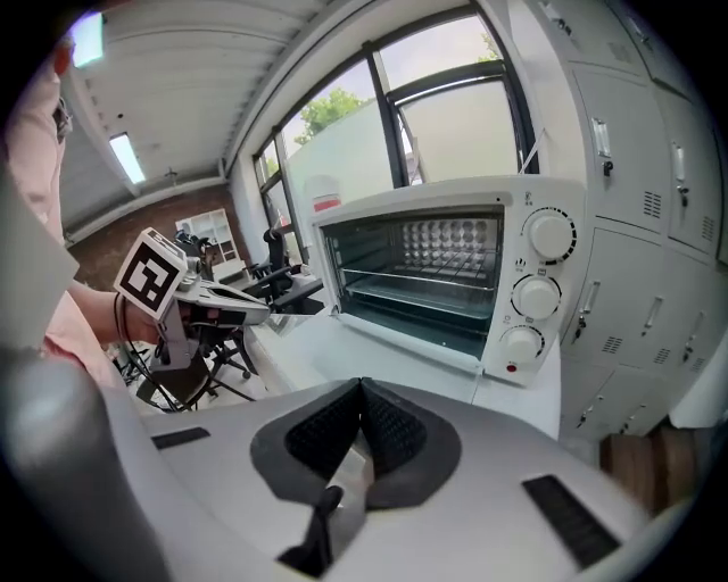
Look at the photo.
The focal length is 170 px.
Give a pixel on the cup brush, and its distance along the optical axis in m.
Not in this picture.

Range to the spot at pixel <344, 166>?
1.42 meters.

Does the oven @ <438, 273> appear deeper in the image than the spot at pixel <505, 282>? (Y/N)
Y.

